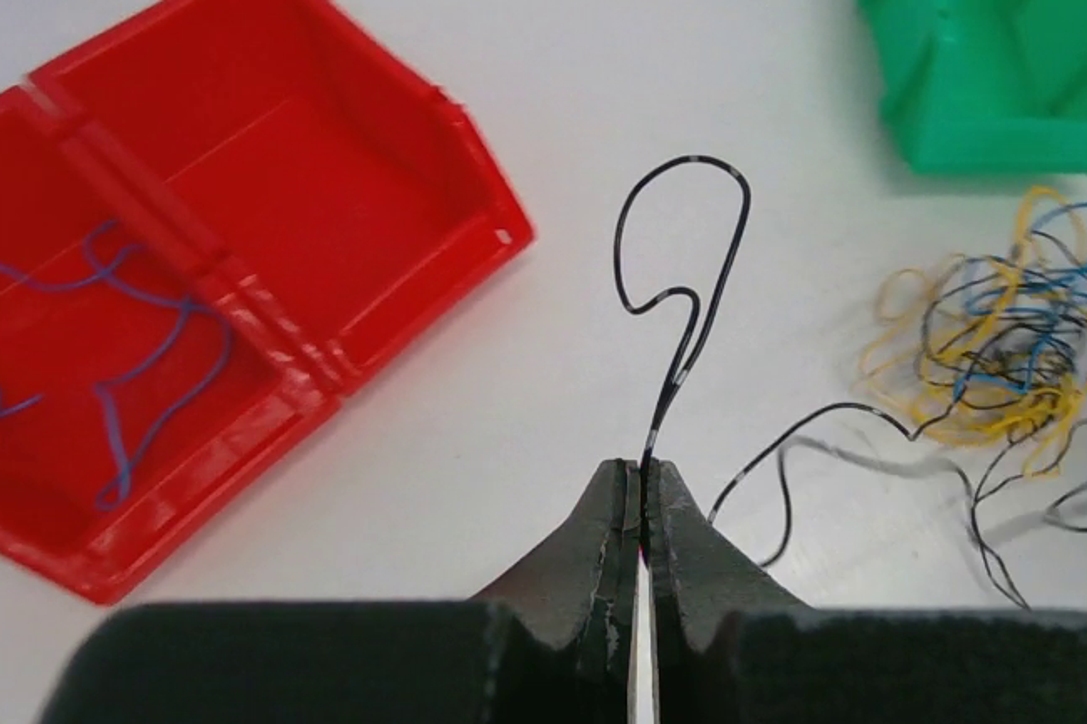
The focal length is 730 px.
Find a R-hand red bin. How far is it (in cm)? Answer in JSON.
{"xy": [228, 134], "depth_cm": 37.8}
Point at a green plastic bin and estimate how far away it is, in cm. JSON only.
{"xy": [1015, 56], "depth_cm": 46.5}
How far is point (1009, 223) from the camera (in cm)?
42.0
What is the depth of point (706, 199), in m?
0.405
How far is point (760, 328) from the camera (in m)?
0.380
